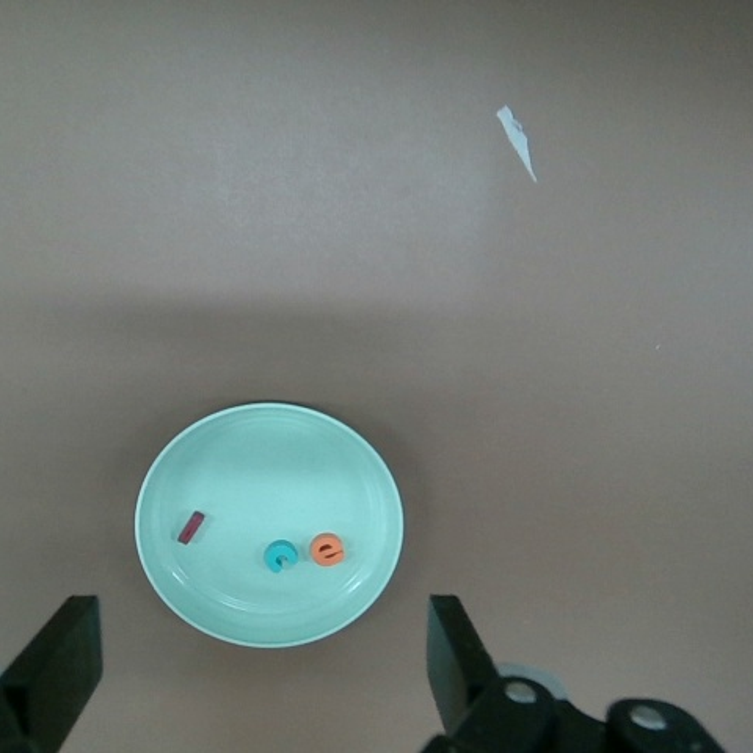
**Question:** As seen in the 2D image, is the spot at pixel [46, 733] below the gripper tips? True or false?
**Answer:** true

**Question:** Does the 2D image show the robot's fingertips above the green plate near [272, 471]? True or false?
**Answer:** false

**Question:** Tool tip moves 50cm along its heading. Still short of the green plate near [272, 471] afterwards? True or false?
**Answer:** false

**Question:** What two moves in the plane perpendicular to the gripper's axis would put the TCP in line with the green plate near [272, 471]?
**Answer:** left by 1.3cm, down by 3.0cm

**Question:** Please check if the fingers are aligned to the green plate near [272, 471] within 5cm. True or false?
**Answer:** true

